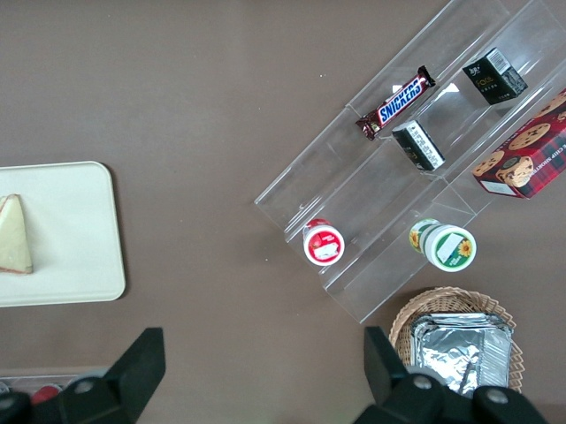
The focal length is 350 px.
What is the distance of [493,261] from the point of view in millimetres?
644

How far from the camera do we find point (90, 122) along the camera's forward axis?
60.6cm

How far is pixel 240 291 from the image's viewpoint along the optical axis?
25.55 inches

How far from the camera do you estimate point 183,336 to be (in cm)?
66.3

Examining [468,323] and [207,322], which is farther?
[207,322]

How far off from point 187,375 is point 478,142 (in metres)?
0.641

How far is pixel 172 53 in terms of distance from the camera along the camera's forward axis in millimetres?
587

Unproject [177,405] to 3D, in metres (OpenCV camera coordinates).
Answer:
(-0.214, 0.377, 0.679)

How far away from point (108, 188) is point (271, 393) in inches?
19.13

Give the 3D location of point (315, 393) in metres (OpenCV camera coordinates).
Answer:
(0.051, 0.354, 0.677)

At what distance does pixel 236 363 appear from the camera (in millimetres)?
668

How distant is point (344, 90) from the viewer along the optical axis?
1.949ft

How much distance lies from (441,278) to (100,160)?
0.648 m

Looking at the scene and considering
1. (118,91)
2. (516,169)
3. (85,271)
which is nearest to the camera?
(516,169)

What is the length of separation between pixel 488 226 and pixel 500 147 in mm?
188

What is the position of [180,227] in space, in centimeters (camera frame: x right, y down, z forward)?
(-19.4, 3.3, 63.4)

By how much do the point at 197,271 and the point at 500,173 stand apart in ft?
1.644

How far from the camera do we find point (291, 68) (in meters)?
0.591

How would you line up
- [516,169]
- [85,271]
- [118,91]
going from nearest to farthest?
[516,169]
[118,91]
[85,271]

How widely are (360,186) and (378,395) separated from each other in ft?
1.699

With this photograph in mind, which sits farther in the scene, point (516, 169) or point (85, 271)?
point (85, 271)

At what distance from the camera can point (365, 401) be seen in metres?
0.682

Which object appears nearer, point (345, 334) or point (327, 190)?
point (327, 190)
